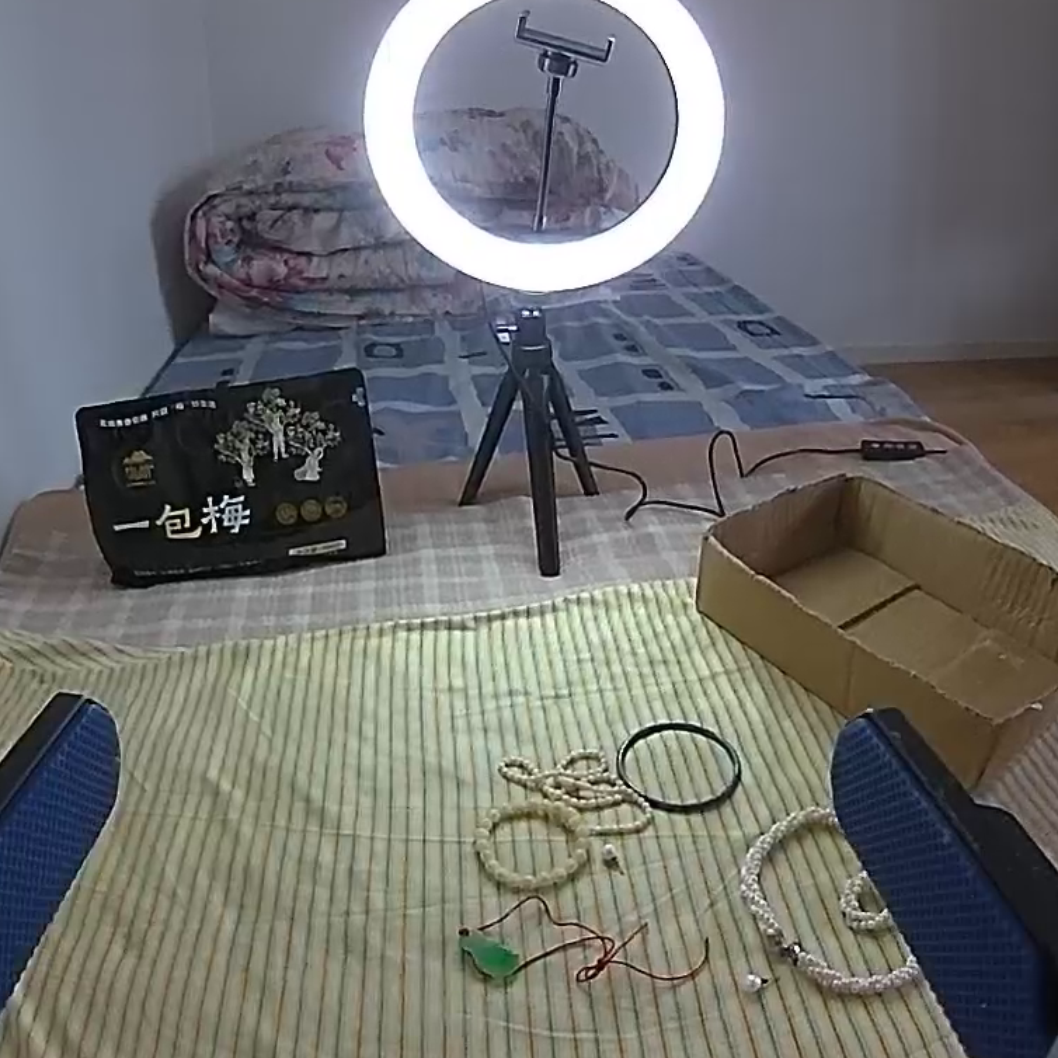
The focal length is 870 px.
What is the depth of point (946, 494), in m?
0.722
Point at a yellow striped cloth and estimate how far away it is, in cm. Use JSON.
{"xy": [254, 1048], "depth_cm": 30.7}
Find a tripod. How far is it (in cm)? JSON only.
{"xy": [536, 397], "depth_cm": 67.5}
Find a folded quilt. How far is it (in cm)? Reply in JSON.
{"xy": [310, 228], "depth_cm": 132.1}
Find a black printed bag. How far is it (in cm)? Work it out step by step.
Pixel: (235, 497)
Opposite edges: (85, 501), (376, 460)
Apparent size = √((376 - 85)² + (501 - 460)²) = 294 px
Physical size ≈ 23.6 cm
Depth = focal length · physical size / apparent size = 870 · 23.6 / 294 = 69.8 cm
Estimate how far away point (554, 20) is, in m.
0.562
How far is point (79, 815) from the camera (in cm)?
9.4
